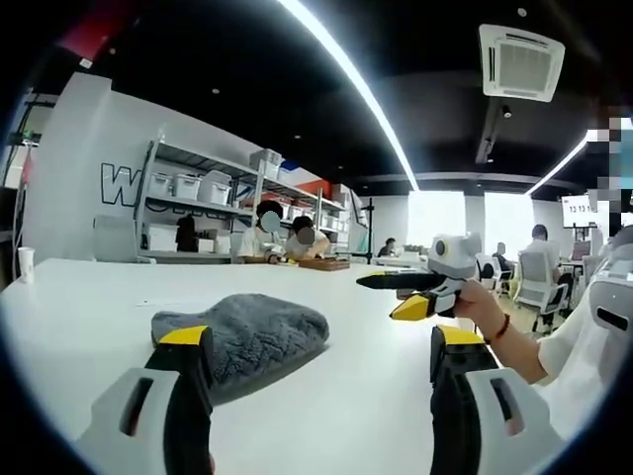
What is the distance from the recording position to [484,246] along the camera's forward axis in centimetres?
447.0

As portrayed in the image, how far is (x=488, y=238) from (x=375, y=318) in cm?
599.8

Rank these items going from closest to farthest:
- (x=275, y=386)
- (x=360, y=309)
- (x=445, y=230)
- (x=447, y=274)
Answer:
(x=275, y=386) → (x=447, y=274) → (x=360, y=309) → (x=445, y=230)

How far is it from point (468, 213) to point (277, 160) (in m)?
5.241

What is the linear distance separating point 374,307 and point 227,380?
1.559 feet

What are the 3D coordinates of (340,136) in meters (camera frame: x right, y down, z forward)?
(0.359, -1.723, 3.311)

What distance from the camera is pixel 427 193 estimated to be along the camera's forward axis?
5.489m

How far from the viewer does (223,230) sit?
8.922 ft

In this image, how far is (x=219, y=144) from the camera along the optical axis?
2712 millimetres

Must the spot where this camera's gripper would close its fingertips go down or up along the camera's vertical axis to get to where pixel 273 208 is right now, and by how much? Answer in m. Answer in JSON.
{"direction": "up", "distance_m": 0.297}

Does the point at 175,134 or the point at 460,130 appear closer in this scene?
the point at 175,134

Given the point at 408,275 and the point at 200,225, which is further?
the point at 200,225

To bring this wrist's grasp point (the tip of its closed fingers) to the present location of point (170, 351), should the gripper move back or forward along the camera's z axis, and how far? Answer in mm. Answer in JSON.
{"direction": "back", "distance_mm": 61}

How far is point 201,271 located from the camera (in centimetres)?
83.7

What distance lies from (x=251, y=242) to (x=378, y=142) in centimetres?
298.7

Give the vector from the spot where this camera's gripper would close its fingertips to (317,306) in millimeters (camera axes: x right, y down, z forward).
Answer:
(-3, 141, 427)

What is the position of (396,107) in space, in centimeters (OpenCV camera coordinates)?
(109.4, -184.5, 244.8)

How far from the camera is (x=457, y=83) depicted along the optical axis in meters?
1.633

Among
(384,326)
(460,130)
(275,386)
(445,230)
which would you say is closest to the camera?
(275,386)

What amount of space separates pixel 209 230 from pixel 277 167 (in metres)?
1.361

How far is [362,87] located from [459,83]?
134.2 centimetres

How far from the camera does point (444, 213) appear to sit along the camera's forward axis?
5.177 metres

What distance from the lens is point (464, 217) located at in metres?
4.865

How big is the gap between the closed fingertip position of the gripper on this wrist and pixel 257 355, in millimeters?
128

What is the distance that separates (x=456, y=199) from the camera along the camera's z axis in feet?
16.492

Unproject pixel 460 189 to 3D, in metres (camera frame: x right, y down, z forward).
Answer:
(3.942, -1.307, 4.810)
